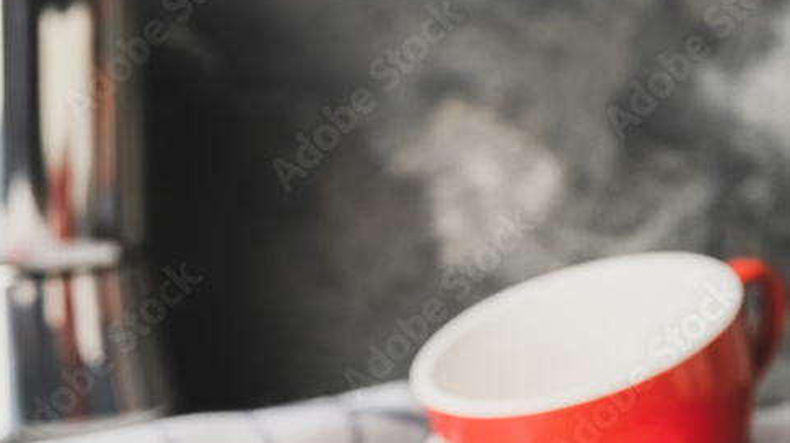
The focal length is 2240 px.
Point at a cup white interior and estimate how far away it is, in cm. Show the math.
Location: (575, 336)
Edge pixels: (412, 388), (738, 284)
Apparent size = sqrt((738 - 412)**2 + (388 - 284)**2) = 342 px
True size ~ 9.2 cm
Distance from the camera = focal length * true size / apparent size = 2240 * 9.2 / 342 = 60.3 cm
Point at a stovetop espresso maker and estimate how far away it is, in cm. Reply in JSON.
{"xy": [5, 168], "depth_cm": 71.0}
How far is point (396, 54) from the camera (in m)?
0.78
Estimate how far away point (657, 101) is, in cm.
76.3
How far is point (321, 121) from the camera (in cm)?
78.8
